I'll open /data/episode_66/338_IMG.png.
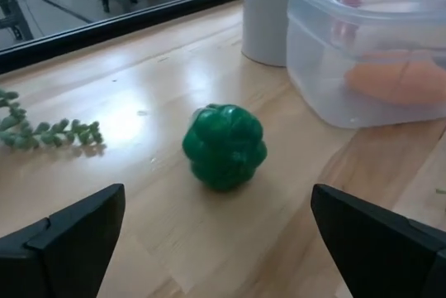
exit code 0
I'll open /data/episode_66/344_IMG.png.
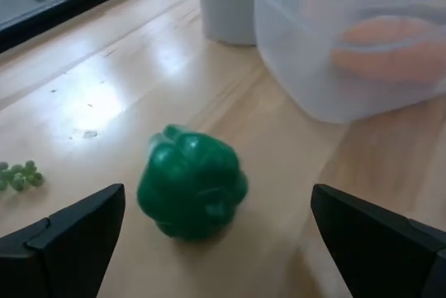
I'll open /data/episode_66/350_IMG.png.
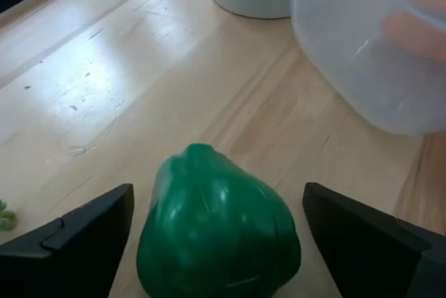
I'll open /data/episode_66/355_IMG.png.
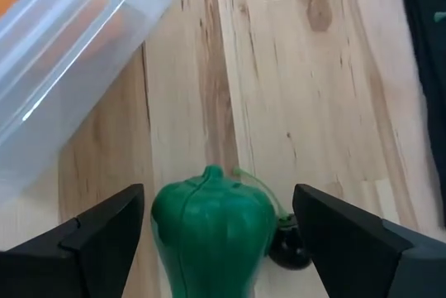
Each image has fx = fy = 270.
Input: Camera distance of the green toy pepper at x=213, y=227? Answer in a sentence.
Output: The estimated depth of the green toy pepper at x=213, y=227 from the camera is 87 mm.
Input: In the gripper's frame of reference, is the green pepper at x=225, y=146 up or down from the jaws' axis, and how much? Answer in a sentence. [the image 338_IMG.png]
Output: In the wrist view, the vertical jog that puts the tool tip in line with the green pepper at x=225, y=146 is 10 mm up.
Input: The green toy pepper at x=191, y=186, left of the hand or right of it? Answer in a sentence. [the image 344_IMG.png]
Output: To grasp the green toy pepper at x=191, y=186, the jaws have to slide left.
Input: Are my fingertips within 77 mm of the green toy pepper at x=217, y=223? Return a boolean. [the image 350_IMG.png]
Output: true
